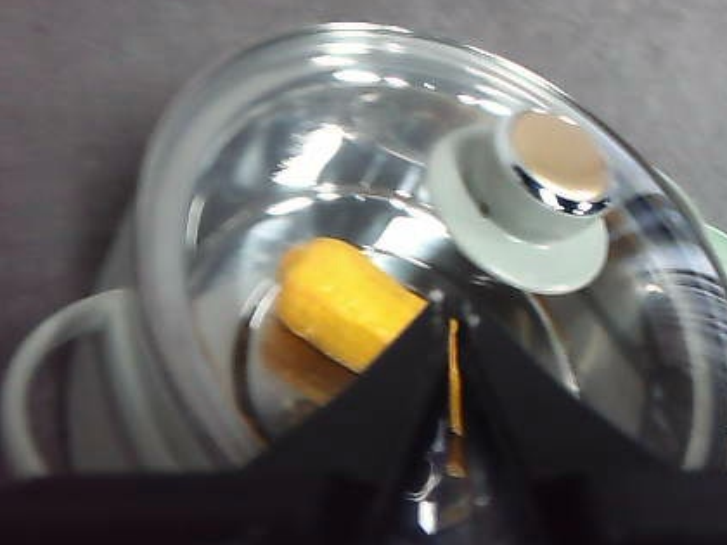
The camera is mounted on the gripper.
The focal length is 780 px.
[request] Scanning the image like a line of Arabic text, which would you come to first, the yellow corn at [340, 300] or the lid at [469, 168]?
[reply] the lid
[request] If a divider were set up midway between the yellow corn at [340, 300] and the lid at [469, 168], which compartment would the lid at [469, 168] end up in, from the camera's view: left or right?
[reply] right
